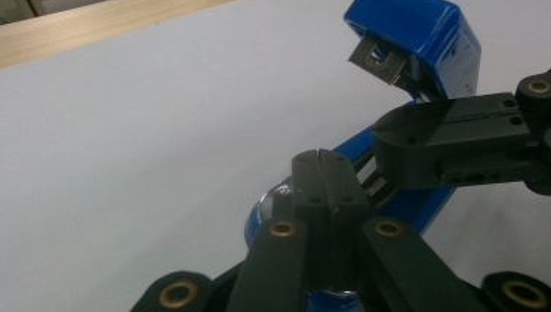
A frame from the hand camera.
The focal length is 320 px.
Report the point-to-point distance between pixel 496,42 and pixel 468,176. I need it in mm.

243

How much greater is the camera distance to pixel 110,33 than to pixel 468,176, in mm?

182

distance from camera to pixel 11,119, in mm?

173

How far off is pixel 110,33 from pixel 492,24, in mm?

336

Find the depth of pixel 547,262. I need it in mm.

138

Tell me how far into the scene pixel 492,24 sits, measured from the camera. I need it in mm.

285

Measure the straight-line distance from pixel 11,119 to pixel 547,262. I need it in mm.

271

